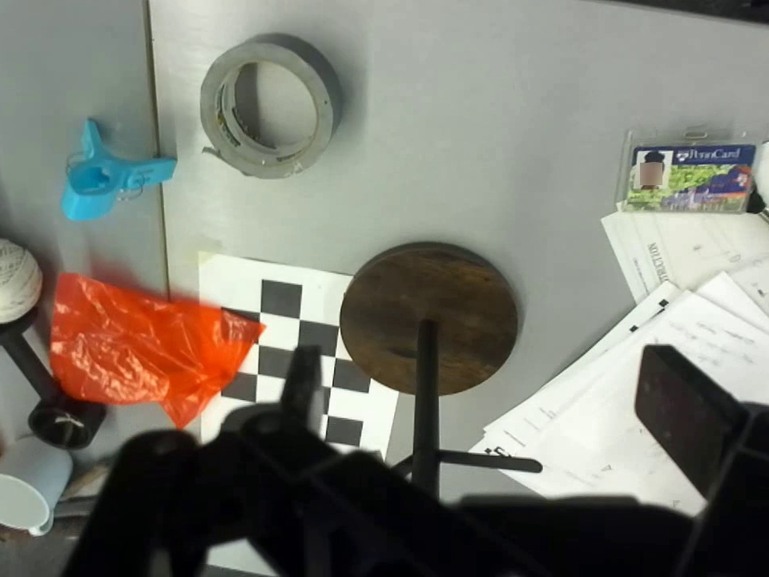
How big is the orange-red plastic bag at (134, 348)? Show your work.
Actual span: about 18.4 cm
Opposite edges: (52, 325), (233, 377)
Apparent span = sqrt((233 - 52)^2 + (377 - 325)^2) = 188 px
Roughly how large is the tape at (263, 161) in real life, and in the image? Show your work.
Actual span: about 10.4 cm
Opposite edges: (271, 34), (271, 178)
Apparent span = 178 - 34 = 144 px
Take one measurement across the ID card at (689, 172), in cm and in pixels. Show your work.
Actual span: about 5.2 cm
Opposite edges: (689, 211), (690, 146)
Apparent span = sqrt((690 - 689)^2 + (211 - 146)^2) = 65 px
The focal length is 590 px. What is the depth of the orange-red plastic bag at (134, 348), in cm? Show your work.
Depth = focal length * actual span / apparent span = 590 * 18.4 / 188 = 57.7 cm
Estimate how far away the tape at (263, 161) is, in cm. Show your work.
Depth = focal length * actual span / apparent span = 590 * 10.4 / 144 = 42.6 cm
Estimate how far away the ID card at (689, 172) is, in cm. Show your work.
Depth = focal length * actual span / apparent span = 590 * 5.2 / 65 = 47.2 cm
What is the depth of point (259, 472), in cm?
10.7
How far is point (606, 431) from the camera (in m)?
0.610
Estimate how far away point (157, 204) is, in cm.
53.8
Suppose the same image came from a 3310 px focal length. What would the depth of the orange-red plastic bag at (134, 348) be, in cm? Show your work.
Depth = focal length * actual span / apparent span = 3310 * 18.4 / 188 = 324.0 cm
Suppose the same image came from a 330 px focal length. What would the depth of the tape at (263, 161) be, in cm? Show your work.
Depth = focal length * actual span / apparent span = 330 * 10.4 / 144 = 23.8 cm
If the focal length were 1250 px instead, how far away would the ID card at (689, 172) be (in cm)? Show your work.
Depth = focal length * actual span / apparent span = 1250 * 5.2 / 65 = 100.0 cm
